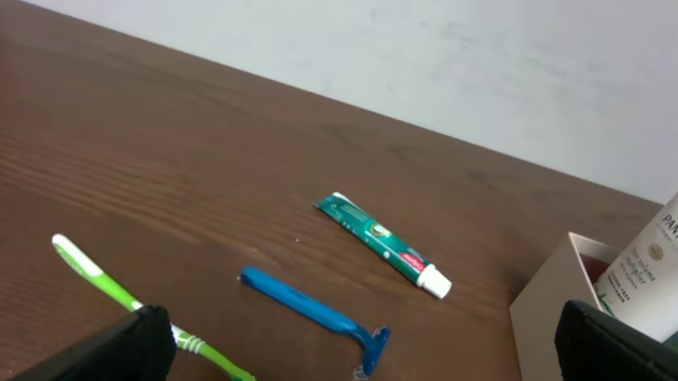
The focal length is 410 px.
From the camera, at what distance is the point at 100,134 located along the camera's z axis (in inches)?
15.65

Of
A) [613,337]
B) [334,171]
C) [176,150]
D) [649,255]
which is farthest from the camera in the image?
[334,171]

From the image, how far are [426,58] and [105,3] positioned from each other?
0.46 m

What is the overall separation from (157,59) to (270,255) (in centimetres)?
37.8

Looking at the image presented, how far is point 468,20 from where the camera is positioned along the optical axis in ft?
1.72

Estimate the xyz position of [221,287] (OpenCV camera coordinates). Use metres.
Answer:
(-0.084, 0.070, 0.295)

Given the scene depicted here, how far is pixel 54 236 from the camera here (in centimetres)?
28.9

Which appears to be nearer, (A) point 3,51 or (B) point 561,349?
(B) point 561,349

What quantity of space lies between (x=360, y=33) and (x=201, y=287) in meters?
0.41

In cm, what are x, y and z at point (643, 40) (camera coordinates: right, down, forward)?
(40.0, -19.7, 50.6)

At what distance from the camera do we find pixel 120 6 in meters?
0.58

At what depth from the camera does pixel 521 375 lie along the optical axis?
0.984 feet

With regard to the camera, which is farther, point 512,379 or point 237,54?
point 237,54

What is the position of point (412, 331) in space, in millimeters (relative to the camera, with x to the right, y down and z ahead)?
(56, 107, 307)

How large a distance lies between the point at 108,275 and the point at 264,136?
23.8 centimetres

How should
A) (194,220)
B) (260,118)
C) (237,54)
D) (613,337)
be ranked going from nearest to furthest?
(613,337), (194,220), (260,118), (237,54)

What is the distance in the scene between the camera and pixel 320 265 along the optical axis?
13.26 inches

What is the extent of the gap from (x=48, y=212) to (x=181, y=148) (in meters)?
0.14

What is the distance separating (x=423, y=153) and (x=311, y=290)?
0.30 meters

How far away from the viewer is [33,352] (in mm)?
229

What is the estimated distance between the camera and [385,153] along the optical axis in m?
0.52

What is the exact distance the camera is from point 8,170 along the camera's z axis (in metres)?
0.33

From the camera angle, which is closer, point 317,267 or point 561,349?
point 561,349
